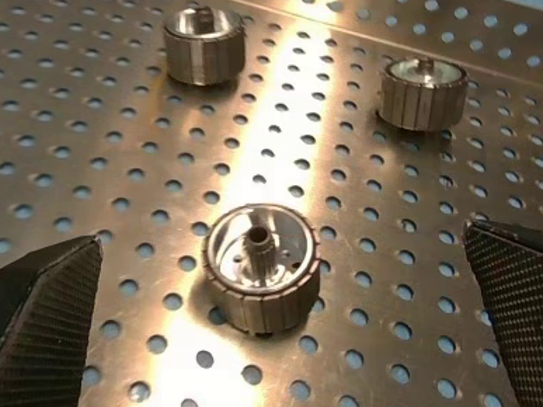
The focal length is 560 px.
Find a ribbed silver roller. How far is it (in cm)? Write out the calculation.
Location: (423, 90)
Endpoints: (380, 89), (465, 99)
Size in the image = √((465 − 380)² + (99 − 89)²) = 86 px
Real size ≈ 3.4 cm
Depth = focal length × real size ÷ size in the image = 560 × 3.4 ÷ 86 = 22.1 cm
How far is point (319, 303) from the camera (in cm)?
18.7
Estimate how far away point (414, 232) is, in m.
0.21
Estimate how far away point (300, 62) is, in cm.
26.8
